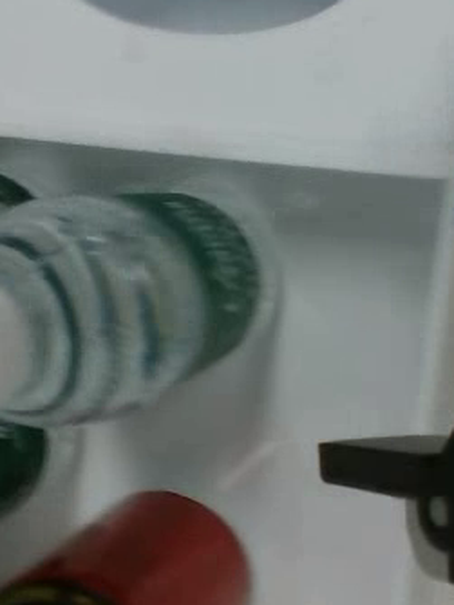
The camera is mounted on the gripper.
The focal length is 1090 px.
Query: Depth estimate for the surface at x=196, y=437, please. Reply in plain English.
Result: From where the picture was taken, the surface at x=196, y=437 is about 397 millimeters away.
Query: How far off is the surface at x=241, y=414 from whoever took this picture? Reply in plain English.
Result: The estimated depth of the surface at x=241, y=414 from the camera is 392 millimeters.
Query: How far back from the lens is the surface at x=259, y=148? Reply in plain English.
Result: From where the picture was taken, the surface at x=259, y=148 is about 305 millimeters away.
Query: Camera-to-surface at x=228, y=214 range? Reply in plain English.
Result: From where the picture was taken, the surface at x=228, y=214 is about 352 millimeters away.
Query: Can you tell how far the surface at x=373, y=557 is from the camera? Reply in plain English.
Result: The surface at x=373, y=557 lies at roughly 384 millimeters from the camera.
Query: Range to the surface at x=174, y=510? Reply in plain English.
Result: In this image, the depth of the surface at x=174, y=510 is roughly 383 millimeters.
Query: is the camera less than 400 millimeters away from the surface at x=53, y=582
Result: Yes
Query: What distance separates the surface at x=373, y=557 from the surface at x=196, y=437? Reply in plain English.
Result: The straight-line distance between the surface at x=373, y=557 and the surface at x=196, y=437 is 77 millimeters.
